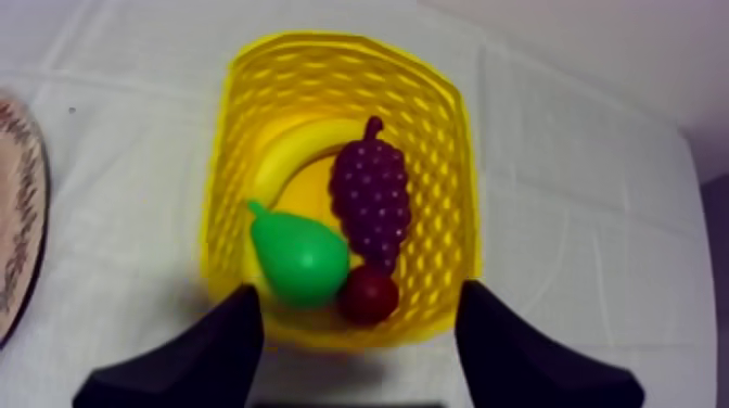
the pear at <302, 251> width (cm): 6.2
